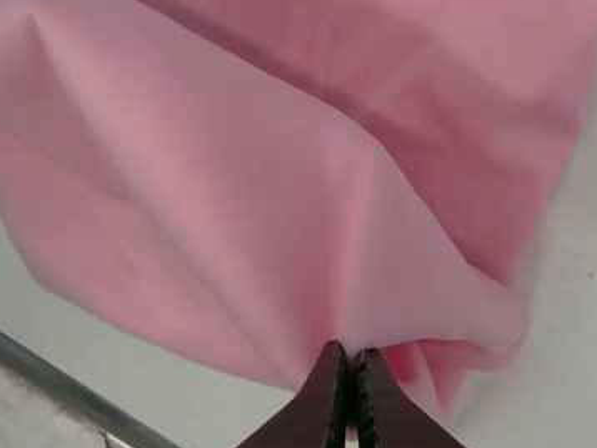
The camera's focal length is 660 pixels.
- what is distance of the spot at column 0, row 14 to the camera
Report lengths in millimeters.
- 198 mm or so.
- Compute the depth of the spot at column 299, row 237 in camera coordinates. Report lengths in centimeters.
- Roughly 17.0 cm from the viewpoint.
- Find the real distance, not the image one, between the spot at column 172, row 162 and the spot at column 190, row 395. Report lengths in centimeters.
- It's about 20.1 cm.
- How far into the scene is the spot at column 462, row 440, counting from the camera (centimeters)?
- That's 29.4 cm.
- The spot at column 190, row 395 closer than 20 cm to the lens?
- No
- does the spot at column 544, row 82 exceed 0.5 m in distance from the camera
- No
